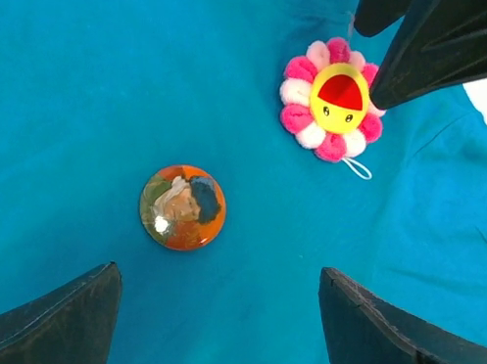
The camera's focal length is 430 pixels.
Pushed sideways the long way to the frame's border, which border does the garment seen at (14, 98) hit, right or left? right
Reading across the image the way English is read, which one comes later, the small round orange badge seen at (181, 199) or the pink-petalled brooch seen at (331, 115)? the pink-petalled brooch
Starting above the pink-petalled brooch seen at (331, 115), does the gripper need to move right in the image to reach the small round orange badge seen at (181, 199)? no
If the items were numbered upward starting from the bottom of the picture, which of the pink-petalled brooch seen at (331, 115) or the small round orange badge seen at (181, 199) gets the larger number? the pink-petalled brooch
